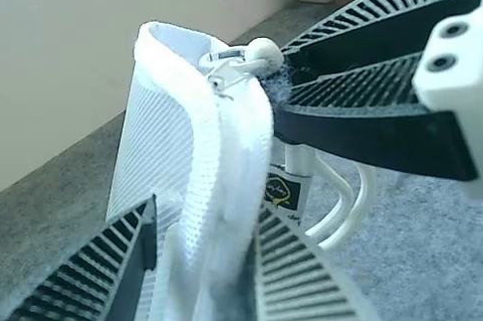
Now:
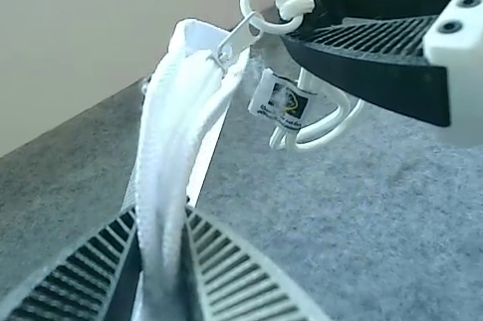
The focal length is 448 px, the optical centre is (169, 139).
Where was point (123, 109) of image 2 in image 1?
[113, 139]
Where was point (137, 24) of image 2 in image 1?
[121, 53]
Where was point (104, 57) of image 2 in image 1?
[89, 88]
